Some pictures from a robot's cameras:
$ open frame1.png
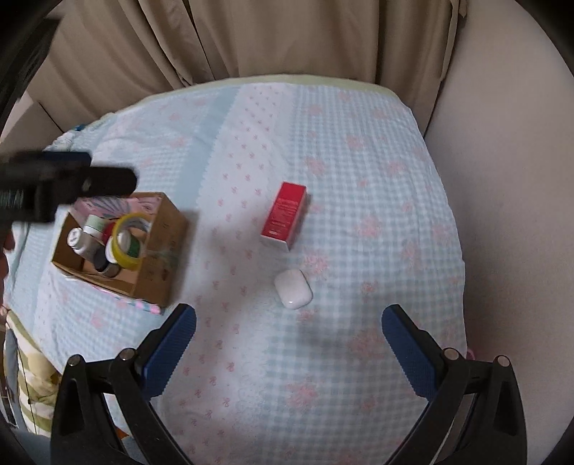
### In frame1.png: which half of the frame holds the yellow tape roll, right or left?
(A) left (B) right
(A) left

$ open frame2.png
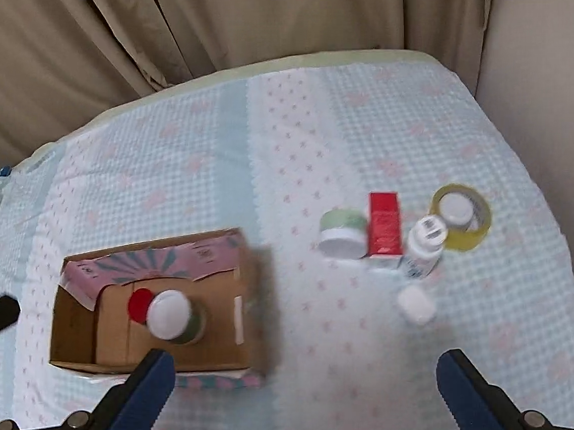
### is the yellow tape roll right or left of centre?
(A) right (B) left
(A) right

